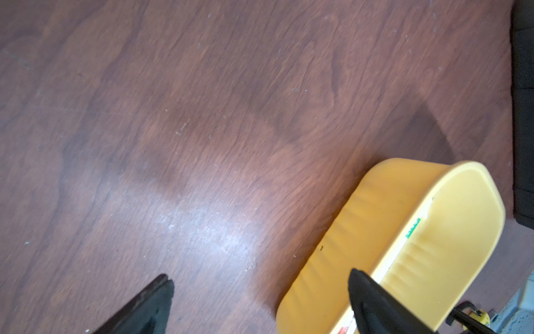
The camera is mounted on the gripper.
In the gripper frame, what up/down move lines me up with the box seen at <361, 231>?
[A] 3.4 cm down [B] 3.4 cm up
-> [A] 3.4 cm down
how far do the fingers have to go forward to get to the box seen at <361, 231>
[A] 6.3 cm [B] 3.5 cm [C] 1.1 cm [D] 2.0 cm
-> [A] 6.3 cm
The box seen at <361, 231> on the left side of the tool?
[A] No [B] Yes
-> [A] No
